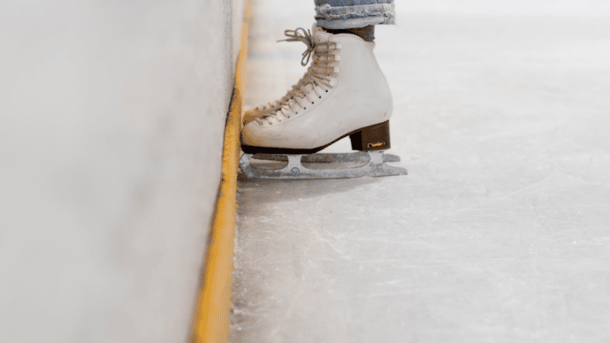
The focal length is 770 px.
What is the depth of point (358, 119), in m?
1.262
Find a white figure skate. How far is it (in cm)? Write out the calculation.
Position in the image: (325, 116)
Opposite edges: (270, 177), (374, 43)
Apparent size = sqrt((374 - 270)^2 + (177 - 43)^2) = 170 px
Real size: about 27.6 cm
Depth = focal length * real size / apparent size = 770 * 27.6 / 170 = 125.0 cm
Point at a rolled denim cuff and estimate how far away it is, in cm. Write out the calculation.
Position in the image: (354, 15)
Opposite edges: (316, 17), (393, 13)
Apparent size = sqrt((393 - 316)^2 + (17 - 13)^2) = 77 px
Real size: about 12.5 cm
Depth = focal length * real size / apparent size = 770 * 12.5 / 77 = 125.0 cm
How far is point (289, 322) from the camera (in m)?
0.846
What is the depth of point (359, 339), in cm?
82.1
